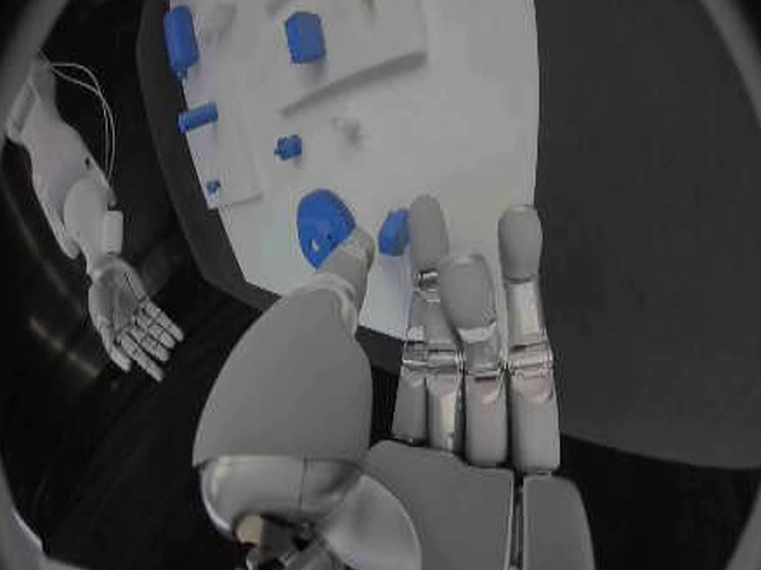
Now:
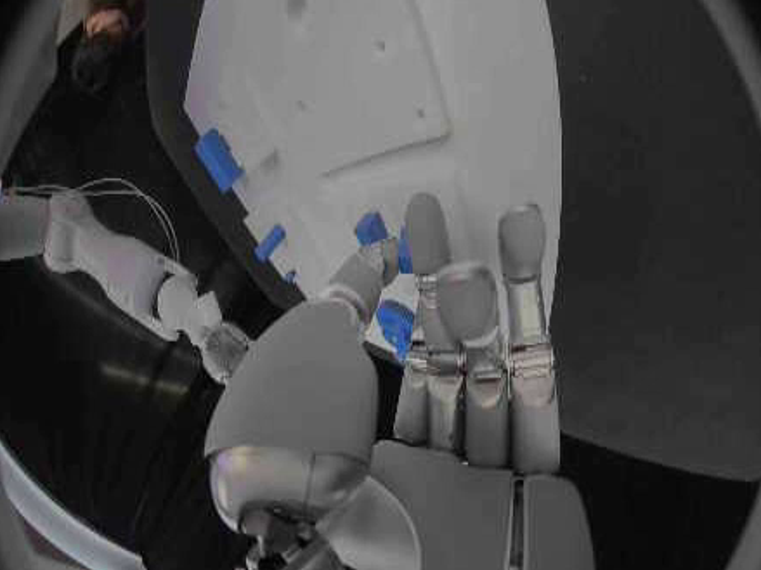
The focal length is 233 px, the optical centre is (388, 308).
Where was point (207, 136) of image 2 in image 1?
[179, 9]
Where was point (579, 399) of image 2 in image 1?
[575, 345]
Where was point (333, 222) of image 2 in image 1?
[269, 76]
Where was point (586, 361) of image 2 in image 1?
[589, 253]
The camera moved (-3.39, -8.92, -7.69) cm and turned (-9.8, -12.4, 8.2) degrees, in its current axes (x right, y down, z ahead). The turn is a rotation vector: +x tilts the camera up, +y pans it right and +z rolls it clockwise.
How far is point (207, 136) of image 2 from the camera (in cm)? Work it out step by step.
Same point in image 1: (179, 9)
Lens distortion: too large to triangulate
Estimated depth ~ 18.9 cm
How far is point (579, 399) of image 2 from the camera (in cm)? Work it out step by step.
Same point in image 1: (575, 345)
Lens distortion: too large to triangulate
Estimated depth ~ 17.4 cm
